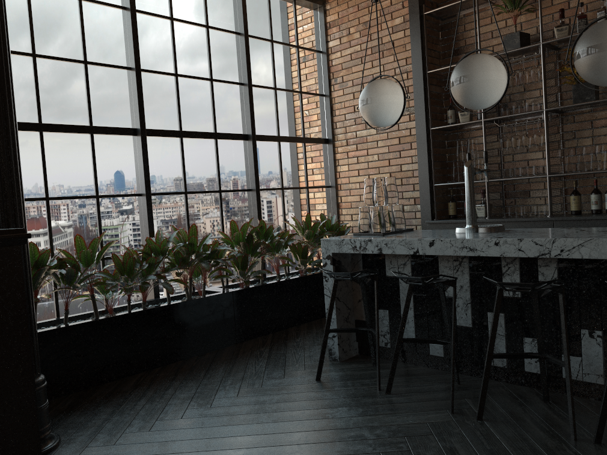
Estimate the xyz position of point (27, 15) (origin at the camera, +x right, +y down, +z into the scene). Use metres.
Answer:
(-2.05, -1.57, 3.96)

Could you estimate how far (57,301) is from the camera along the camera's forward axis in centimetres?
407

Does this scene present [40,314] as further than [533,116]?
No

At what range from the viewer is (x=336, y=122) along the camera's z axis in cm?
623

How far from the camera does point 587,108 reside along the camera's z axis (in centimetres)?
470

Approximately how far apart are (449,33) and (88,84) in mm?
3609

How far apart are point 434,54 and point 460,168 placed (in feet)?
4.02

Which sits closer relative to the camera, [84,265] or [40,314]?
[84,265]

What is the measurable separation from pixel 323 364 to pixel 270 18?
3730 millimetres

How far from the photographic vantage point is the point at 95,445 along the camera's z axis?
9.02ft

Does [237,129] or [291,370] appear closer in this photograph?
[291,370]

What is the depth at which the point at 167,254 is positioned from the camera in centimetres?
408

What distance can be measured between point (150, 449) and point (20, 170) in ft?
5.10

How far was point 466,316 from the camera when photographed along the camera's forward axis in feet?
11.0

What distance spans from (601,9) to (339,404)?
3.80m

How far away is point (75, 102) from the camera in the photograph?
4198mm

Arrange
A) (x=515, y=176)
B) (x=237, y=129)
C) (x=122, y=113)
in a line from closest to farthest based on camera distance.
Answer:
(x=122, y=113)
(x=515, y=176)
(x=237, y=129)

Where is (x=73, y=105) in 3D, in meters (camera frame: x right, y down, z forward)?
(-1.81, -0.96, 4.19)

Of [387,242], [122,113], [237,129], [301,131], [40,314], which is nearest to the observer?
[387,242]

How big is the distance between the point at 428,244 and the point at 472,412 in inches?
38.7

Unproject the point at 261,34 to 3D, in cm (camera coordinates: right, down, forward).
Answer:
(-44, -203, 559)

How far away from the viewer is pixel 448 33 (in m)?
5.57

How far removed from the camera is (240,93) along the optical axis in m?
5.38
